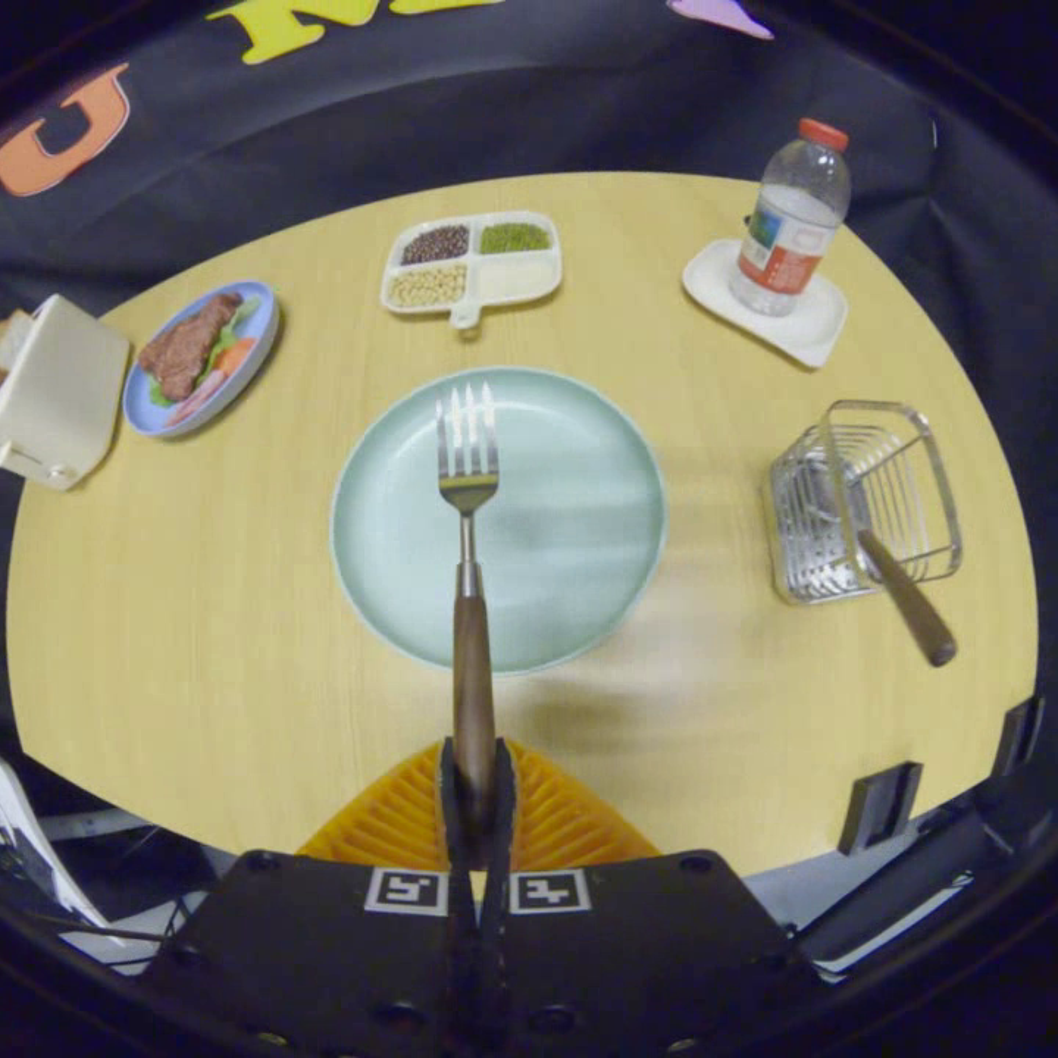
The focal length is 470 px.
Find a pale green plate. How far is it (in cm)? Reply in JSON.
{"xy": [570, 529], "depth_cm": 27.5}
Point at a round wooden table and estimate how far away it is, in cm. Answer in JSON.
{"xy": [202, 632], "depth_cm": 29.6}
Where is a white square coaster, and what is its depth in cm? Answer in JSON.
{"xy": [769, 312], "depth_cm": 29.3}
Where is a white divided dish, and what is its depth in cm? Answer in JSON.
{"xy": [473, 268], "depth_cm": 33.9}
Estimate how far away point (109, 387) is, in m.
0.36
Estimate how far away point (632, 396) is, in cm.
30.1
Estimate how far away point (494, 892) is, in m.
0.06
